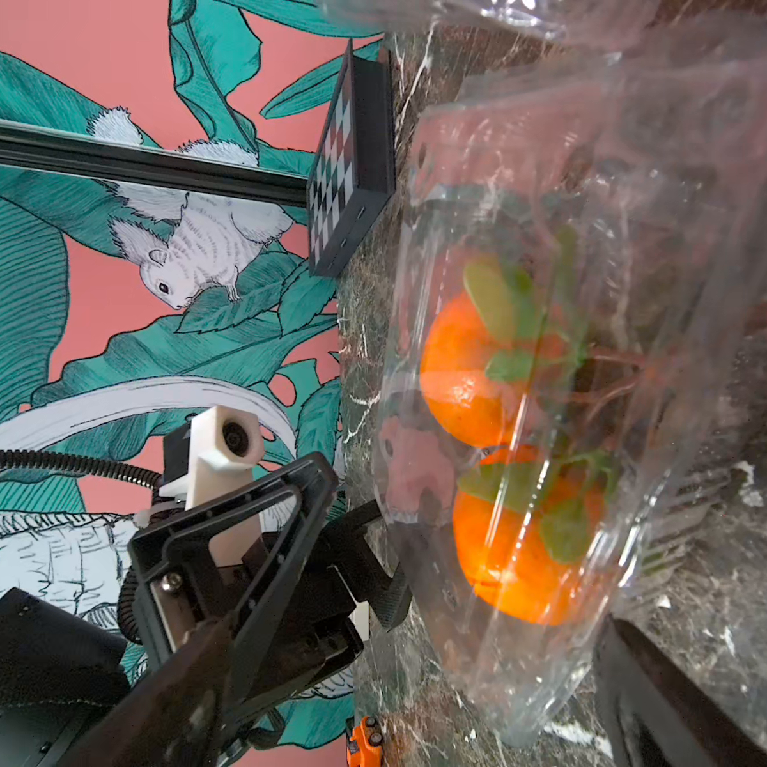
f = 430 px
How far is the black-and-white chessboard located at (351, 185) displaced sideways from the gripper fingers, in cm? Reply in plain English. To line the gripper up with the black-and-white chessboard located at (351, 185), it needs to move 5.8 centimetres left.
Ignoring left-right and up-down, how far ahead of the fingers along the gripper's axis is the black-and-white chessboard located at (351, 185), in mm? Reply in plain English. The gripper's remaining advance to be level with the black-and-white chessboard located at (351, 185) is 364 millimetres.
